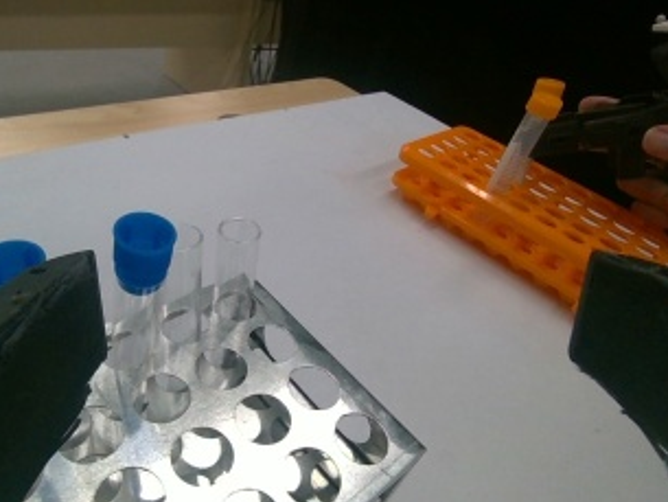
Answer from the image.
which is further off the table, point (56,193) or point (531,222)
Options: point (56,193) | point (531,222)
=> point (531,222)
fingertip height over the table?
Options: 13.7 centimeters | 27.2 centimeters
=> 13.7 centimeters
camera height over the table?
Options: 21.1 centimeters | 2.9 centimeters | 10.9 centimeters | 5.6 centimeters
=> 21.1 centimeters
